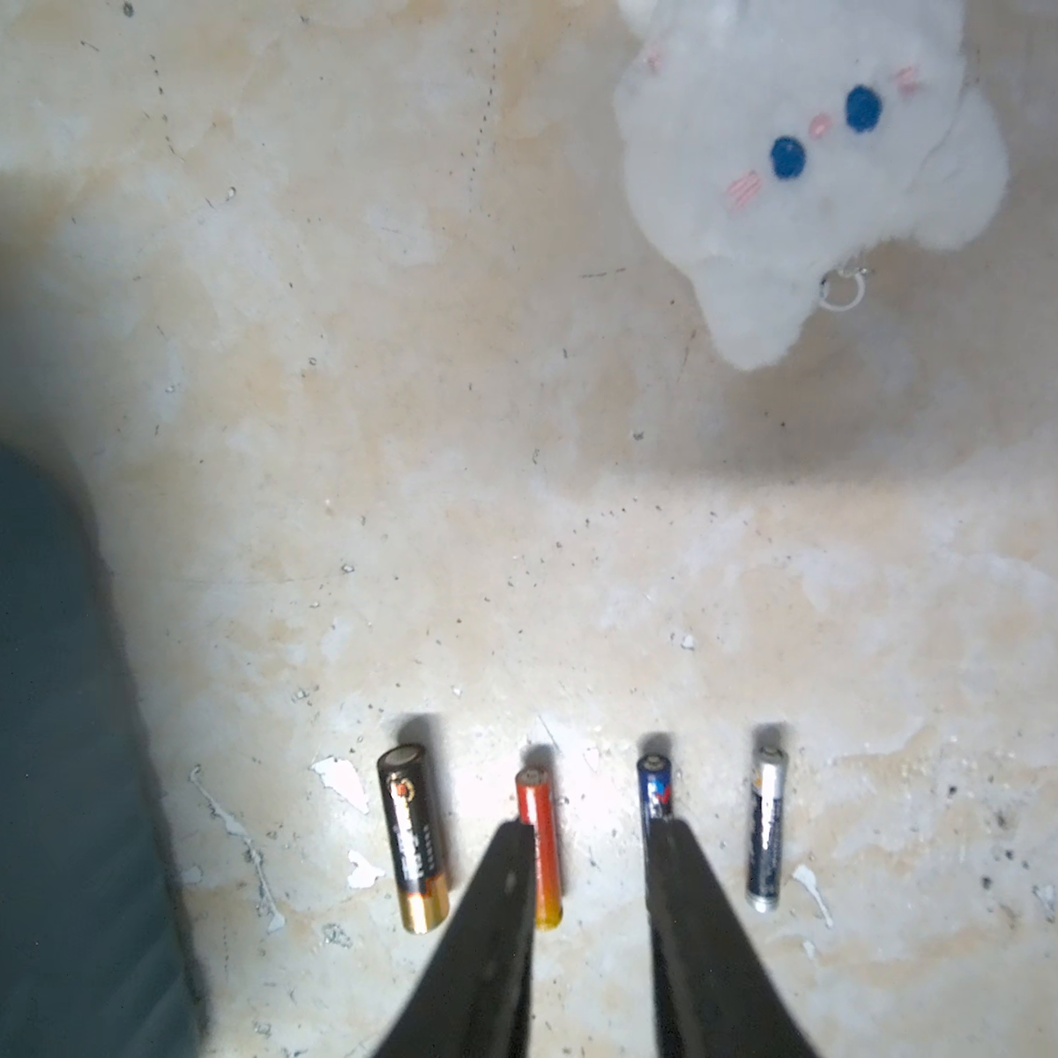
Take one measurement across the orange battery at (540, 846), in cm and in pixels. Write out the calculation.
Physical size ≈ 4.5 cm
Opposite edges: (532, 768), (549, 929)
Size in the image = √((549 − 532)² + (929 − 768)²) = 162 px
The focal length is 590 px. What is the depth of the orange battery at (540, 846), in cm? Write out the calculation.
Depth = focal length × physical size / size in the image = 590 × 4.5 / 162 = 16.4 cm
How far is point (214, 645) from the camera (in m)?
0.180
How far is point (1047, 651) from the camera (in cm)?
15.9
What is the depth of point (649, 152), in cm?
12.3
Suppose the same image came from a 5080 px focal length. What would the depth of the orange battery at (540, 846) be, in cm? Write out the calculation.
Depth = focal length × physical size / size in the image = 5080 × 4.5 / 162 = 141.1 cm
